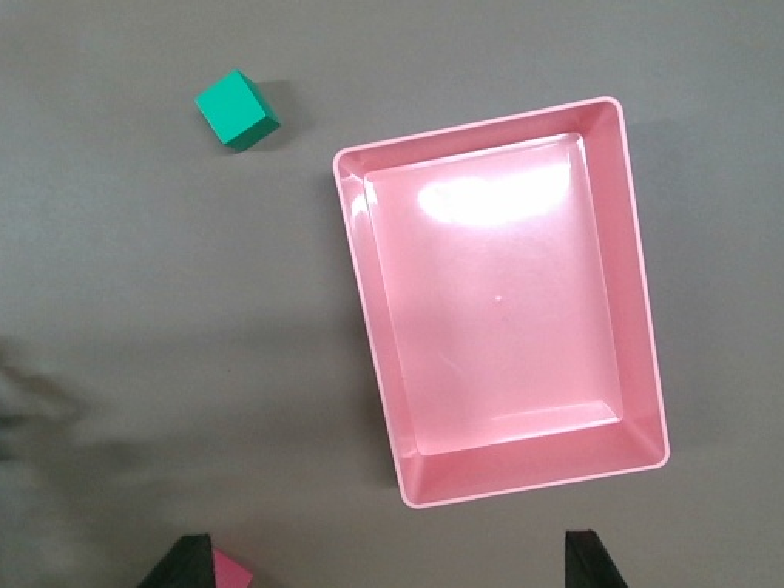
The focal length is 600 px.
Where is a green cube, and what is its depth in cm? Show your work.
Location: (232, 105)
Edges: (213, 128), (261, 95)
Size in pixels = sqrt((261 - 213)**2 + (128 - 95)**2) = 58 px
True size ~ 5.4 cm
Distance = focal length * true size / size in pixels = 600 * 5.4 / 58 = 55.9 cm
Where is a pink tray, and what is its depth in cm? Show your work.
Location: (493, 229)
Edges: (475, 124), (542, 485)
Size in pixels = sqrt((542 - 475)**2 + (485 - 124)**2) = 367 px
True size ~ 32.8 cm
Distance = focal length * true size / size in pixels = 600 * 32.8 / 367 = 53.6 cm
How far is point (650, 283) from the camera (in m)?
0.599
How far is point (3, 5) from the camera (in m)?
0.578
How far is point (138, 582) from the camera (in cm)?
67.5
